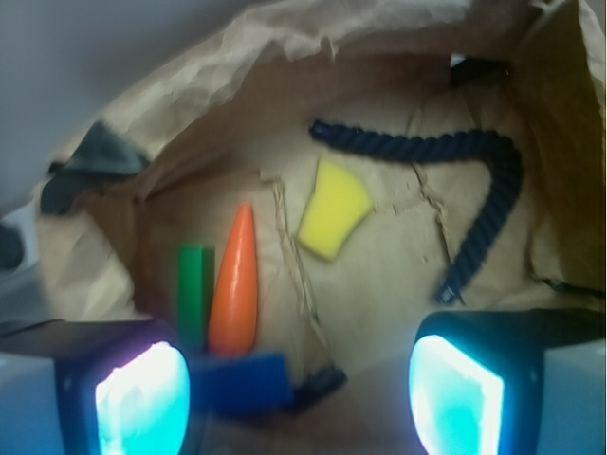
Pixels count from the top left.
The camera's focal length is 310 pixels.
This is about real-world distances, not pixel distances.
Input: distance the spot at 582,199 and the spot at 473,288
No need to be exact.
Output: About 84 mm
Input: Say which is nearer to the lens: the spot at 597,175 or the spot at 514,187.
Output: The spot at 597,175
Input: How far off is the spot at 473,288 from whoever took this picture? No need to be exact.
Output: About 209 mm
